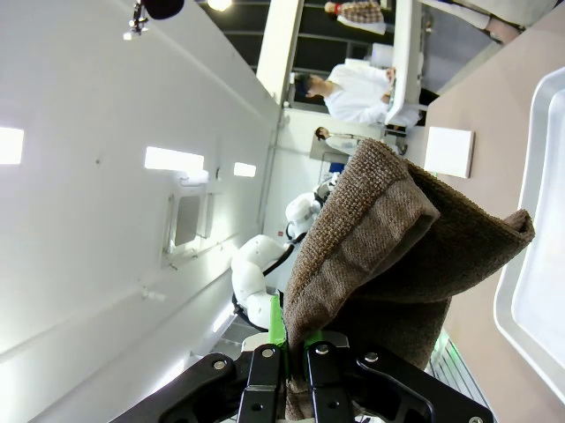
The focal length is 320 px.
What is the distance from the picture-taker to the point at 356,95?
2.185m

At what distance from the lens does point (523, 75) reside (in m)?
0.398

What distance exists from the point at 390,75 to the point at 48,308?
2.738 m

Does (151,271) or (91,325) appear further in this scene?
(151,271)

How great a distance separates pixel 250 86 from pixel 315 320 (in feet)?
14.295

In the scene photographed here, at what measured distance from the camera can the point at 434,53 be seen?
3391 mm

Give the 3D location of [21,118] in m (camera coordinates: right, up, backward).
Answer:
(-1.339, 0.511, -1.214)

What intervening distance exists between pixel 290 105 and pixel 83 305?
472.4 cm

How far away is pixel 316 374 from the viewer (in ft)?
0.300

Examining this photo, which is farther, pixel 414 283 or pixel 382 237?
pixel 414 283

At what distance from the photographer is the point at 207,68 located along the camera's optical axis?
115.44 inches

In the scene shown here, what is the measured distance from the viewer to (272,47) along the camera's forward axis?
515.6 centimetres

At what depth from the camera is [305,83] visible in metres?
2.255

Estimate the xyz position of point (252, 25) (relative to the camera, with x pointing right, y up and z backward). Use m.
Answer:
(-0.539, 3.472, -5.087)

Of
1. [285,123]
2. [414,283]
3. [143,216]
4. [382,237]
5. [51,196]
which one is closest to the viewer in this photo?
[382,237]

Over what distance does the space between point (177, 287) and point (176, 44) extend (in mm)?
2338

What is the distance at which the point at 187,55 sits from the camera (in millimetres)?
2556

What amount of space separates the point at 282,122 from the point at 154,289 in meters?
3.832

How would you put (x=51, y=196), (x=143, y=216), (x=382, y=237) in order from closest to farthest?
1. (x=382, y=237)
2. (x=51, y=196)
3. (x=143, y=216)

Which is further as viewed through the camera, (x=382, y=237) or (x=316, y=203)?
(x=316, y=203)

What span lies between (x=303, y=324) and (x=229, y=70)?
3.757 metres

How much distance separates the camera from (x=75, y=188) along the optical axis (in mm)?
1714

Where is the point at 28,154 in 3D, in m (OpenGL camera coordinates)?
(-1.346, 0.336, -1.317)
